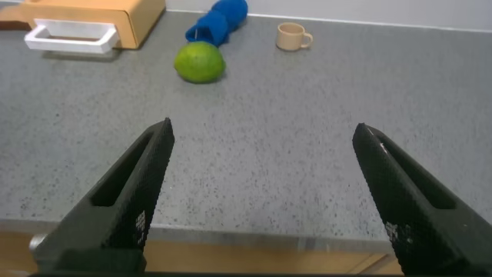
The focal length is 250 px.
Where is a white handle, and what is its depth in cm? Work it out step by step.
Pixel: (62, 28)
Edges: (29, 33), (118, 39)
Span in the image = √((118 − 29)² + (39 − 33)²) = 89 px
Actual span ≈ 15.2 cm
Depth = focal length × actual span / span in the image = 250 × 15.2 / 89 = 42.7 cm
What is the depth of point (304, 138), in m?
0.35
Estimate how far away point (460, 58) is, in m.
0.53
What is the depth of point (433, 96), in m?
0.43
